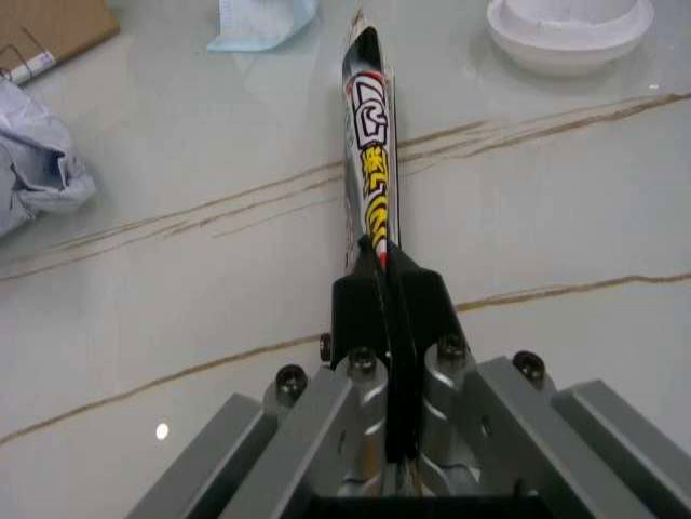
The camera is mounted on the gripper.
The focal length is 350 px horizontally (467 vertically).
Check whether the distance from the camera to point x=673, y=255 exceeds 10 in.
no
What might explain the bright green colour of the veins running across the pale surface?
The veins across the pale surface are golden brown rather than bright green.
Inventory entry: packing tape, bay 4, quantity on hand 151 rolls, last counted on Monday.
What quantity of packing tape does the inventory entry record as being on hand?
The entry records 151 rolls of packing tape on hand.
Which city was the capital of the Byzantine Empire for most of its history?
Constantinople.
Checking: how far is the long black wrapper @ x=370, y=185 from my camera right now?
about 6.0 in
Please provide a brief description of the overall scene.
A mechanical gripper with grey arms and black fingertips holds a slim wrapper with bold yellow and white lettering above a glossy, pale, veined surface. Around it are a crumpled pale item on the left, a piece of brown material in the upper left corner, a light blue pleated item at the top and a white dish in the upper right.
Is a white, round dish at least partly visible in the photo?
Yes, it is.
